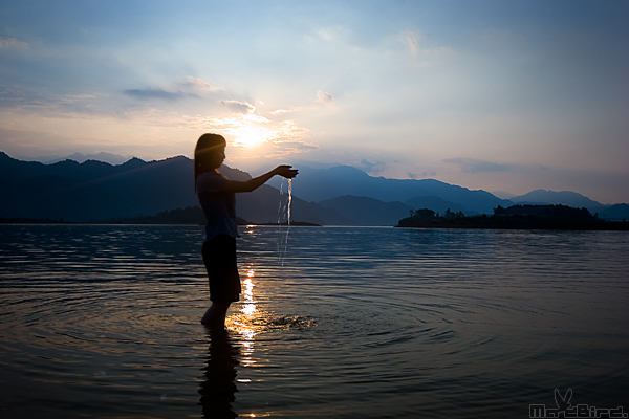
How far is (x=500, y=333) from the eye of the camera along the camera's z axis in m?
7.62

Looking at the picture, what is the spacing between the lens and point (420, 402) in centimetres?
452

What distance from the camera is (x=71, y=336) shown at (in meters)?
6.95

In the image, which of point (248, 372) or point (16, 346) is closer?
point (248, 372)

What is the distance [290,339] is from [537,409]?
3.57 meters

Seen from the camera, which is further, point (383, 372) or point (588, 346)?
point (588, 346)

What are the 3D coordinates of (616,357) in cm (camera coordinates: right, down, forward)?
(422, 207, 627)

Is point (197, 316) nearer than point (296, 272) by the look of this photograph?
Yes

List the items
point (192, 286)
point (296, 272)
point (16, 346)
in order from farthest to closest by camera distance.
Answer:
1. point (296, 272)
2. point (192, 286)
3. point (16, 346)

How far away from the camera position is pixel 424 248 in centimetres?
3750

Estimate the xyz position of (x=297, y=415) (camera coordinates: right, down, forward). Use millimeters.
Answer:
(-161, 1917, 4180)

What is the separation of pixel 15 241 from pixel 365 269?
3801 centimetres

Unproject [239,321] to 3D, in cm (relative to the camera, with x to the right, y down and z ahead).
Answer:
(-140, 209, 840)

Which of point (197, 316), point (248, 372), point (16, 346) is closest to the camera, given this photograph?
point (248, 372)

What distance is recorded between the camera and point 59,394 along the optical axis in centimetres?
459

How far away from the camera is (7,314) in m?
8.62

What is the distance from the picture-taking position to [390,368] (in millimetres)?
5582

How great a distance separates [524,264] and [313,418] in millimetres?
21025

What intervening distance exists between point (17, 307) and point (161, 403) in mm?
6905

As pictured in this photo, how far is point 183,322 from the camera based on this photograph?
816cm

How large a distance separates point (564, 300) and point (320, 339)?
7646 mm

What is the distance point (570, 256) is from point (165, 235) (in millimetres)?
56646

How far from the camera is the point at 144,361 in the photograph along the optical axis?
225 inches
